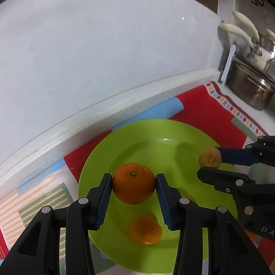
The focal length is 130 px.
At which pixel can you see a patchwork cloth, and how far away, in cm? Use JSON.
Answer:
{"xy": [209, 109], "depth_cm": 26.0}

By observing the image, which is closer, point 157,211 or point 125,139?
point 157,211

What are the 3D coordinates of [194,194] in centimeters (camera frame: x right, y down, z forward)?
(7.6, 7.4, 14.7)

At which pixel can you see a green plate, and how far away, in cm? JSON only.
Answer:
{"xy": [114, 147], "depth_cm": 17.8}

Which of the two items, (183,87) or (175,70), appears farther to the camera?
(183,87)

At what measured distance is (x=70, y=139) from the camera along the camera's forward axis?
0.163 meters

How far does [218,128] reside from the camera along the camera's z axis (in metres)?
0.228

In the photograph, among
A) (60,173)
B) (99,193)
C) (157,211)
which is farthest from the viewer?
(60,173)

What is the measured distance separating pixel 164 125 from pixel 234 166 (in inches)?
5.78

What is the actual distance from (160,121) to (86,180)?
0.465 feet

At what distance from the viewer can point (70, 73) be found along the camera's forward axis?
12.0 cm

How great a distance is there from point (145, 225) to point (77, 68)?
182 mm

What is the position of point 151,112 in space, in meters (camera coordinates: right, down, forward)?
(0.026, -0.045, 0.229)

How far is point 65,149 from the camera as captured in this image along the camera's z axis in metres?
0.164

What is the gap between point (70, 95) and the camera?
139 millimetres

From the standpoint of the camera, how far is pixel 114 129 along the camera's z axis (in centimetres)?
20.1

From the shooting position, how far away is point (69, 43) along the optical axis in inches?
3.75

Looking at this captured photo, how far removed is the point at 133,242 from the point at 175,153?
0.134 metres

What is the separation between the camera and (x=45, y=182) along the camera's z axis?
14.4cm
